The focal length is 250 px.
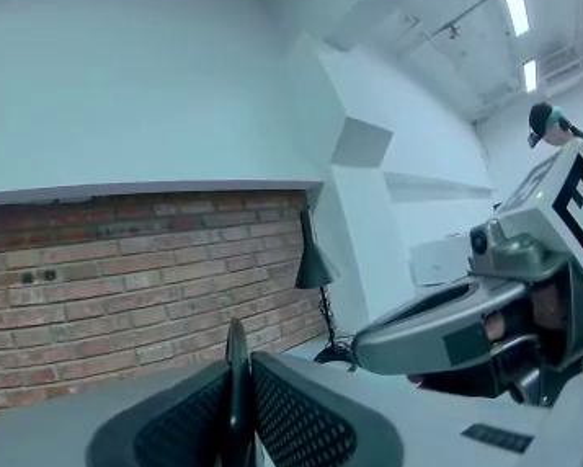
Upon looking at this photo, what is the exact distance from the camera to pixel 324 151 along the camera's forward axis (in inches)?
41.26

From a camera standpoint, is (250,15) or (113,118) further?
(250,15)

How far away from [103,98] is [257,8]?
47.75 inches

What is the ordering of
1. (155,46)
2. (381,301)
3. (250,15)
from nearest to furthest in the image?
(155,46) < (381,301) < (250,15)

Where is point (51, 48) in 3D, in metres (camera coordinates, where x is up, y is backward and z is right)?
(0.642, -0.450, -0.761)

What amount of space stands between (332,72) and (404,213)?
3.958 ft

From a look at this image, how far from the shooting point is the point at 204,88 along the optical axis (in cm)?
80.2

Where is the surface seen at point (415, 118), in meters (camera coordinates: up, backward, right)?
(1.116, -2.260, 1.257)

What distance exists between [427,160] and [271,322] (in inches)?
76.95

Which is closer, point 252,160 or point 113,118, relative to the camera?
point 113,118

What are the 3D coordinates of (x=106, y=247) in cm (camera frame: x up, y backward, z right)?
(-4.3, -60.4, -54.9)

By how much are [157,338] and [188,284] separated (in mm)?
200

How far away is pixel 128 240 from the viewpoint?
0.65 metres

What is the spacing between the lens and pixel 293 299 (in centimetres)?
99.9

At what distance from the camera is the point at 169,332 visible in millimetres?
668

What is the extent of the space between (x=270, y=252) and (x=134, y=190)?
1.826ft

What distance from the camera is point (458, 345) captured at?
4.47 inches

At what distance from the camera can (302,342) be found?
982 mm

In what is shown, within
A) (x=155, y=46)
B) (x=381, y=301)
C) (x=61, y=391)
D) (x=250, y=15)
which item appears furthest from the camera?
(x=250, y=15)

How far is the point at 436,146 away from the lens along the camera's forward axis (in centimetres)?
242.3

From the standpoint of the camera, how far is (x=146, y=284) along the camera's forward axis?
657mm

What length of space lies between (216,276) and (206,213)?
23.4cm
